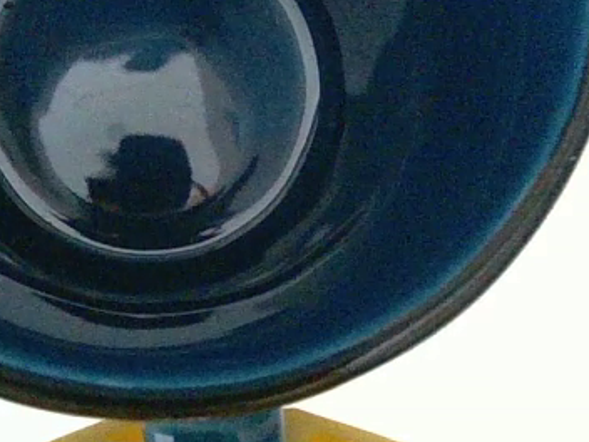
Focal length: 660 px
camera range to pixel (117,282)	118 mm.
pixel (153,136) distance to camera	130 mm.
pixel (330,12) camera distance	117 mm.
